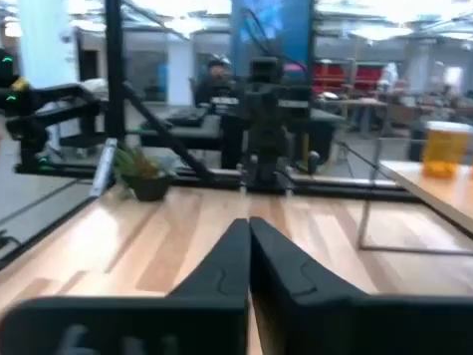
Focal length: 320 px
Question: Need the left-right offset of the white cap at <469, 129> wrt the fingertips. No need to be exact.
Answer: 32 centimeters to the right.

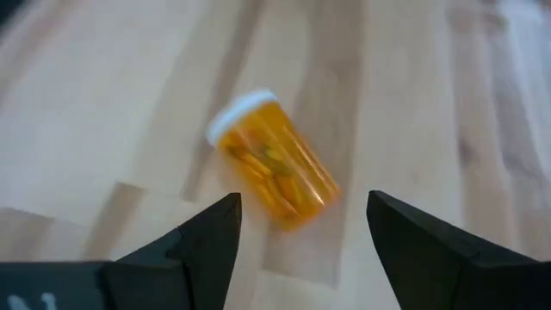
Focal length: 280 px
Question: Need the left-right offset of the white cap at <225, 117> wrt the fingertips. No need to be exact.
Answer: 4 centimeters to the left.

